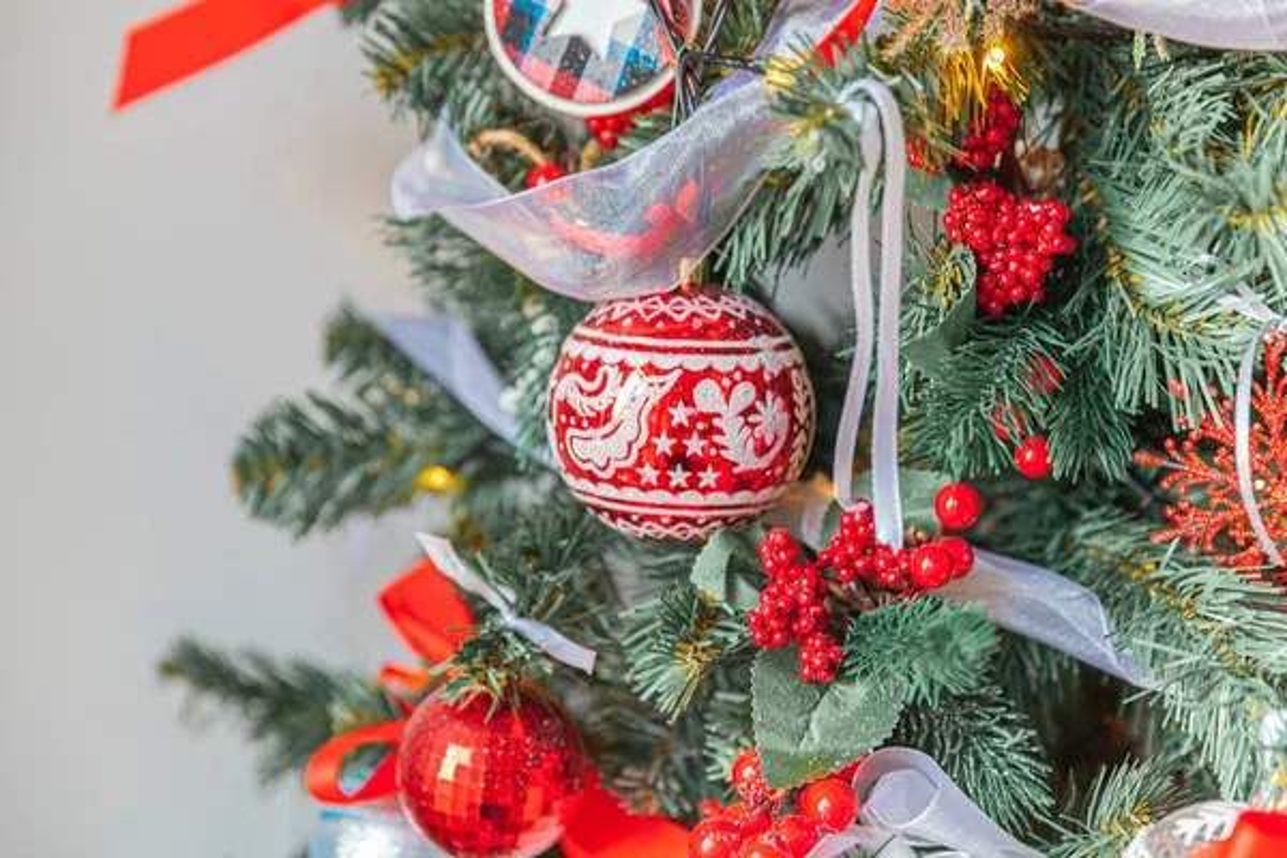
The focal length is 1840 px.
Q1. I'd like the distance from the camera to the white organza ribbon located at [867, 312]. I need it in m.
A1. 0.521

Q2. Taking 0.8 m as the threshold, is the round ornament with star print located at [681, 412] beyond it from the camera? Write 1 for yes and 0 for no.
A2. 0

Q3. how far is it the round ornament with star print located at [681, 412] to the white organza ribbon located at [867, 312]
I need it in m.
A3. 0.070

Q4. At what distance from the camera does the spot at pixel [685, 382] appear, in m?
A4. 0.559

